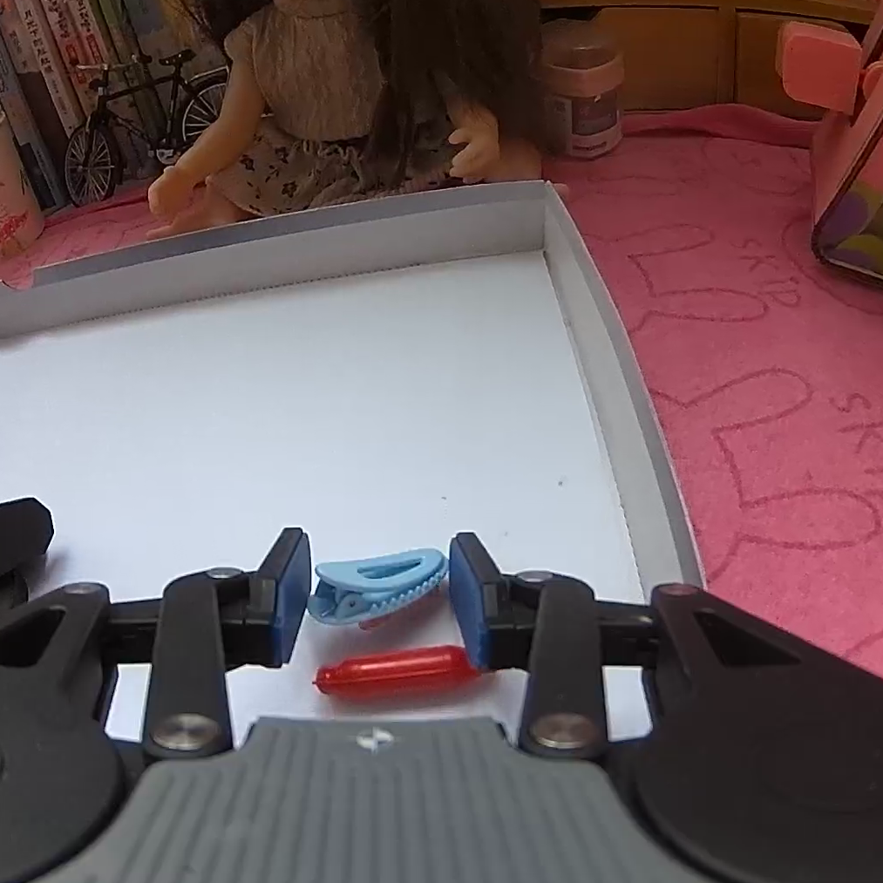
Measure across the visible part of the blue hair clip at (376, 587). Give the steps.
Actual size ≈ 1.5 cm
Edges: (372, 557), (381, 616)
Size in pixels = √((381 − 372)² + (616 − 557)²) = 60 px
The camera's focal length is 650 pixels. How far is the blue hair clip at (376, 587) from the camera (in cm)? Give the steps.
Depth = focal length × actual size ÷ size in pixels = 650 × 1.5 ÷ 60 = 16.2 cm
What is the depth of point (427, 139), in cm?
30.4
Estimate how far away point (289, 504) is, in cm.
20.4
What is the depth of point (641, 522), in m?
0.161
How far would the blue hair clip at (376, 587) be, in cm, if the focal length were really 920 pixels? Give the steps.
Depth = focal length × actual size ÷ size in pixels = 920 × 1.5 ÷ 60 = 23.0 cm
